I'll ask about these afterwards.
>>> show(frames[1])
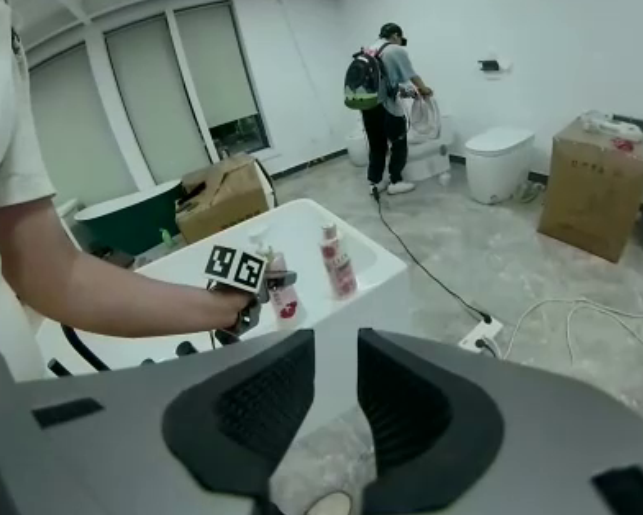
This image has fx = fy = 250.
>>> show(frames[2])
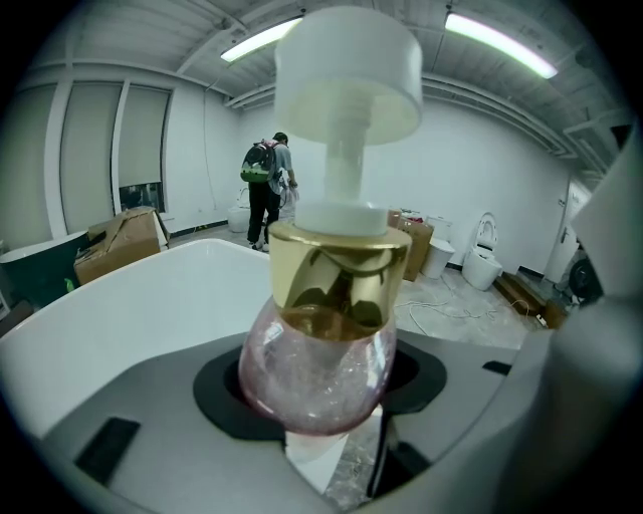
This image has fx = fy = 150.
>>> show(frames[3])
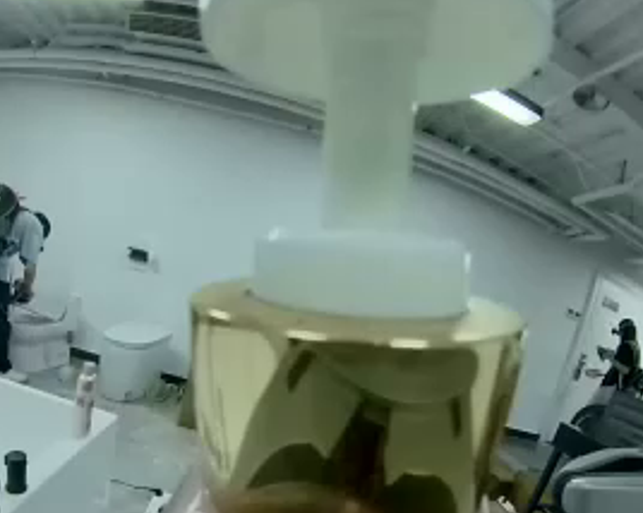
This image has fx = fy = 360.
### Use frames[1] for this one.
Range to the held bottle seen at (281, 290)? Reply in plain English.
The distance from the camera to the held bottle seen at (281, 290) comes out to 1.8 feet.

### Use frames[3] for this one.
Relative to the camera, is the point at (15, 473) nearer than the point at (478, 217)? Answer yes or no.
yes

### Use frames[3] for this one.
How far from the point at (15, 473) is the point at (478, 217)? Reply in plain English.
As the crow flies, the point at (478, 217) to the point at (15, 473) is 12.4 feet.

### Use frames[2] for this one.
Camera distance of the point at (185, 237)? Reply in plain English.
The point at (185, 237) is at a depth of 6.8 feet.

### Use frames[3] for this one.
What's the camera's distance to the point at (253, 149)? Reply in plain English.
Looking through the camera, the point at (253, 149) is about 10.6 feet away.

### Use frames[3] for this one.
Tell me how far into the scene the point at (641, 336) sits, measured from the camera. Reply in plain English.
The distance from the camera to the point at (641, 336) is 12.4 feet.

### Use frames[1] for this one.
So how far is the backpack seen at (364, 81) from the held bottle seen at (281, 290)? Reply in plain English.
The backpack seen at (364, 81) and the held bottle seen at (281, 290) are 5.6 feet apart.

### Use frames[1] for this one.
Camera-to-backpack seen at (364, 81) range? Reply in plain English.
The camera sees the backpack seen at (364, 81) at a depth of 5.0 feet.

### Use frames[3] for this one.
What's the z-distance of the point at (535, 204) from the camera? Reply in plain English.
The z-distance from the camera to the point at (535, 204) is 10.3 feet.

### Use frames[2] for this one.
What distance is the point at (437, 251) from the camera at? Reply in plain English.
The camera sees the point at (437, 251) at a depth of 5.0 feet.

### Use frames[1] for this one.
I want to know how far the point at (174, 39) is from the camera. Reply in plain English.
The distance from the camera to the point at (174, 39) is 6.7 feet.

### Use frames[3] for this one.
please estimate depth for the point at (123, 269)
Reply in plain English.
The distance from the camera to the point at (123, 269) comes out to 9.8 feet.

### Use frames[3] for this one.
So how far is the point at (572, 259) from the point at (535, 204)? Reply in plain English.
The estimated distance from the point at (535, 204) to the point at (572, 259) is 3.5 feet.

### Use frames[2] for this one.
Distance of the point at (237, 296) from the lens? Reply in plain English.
The distance from the camera to the point at (237, 296) is 1.7 feet.

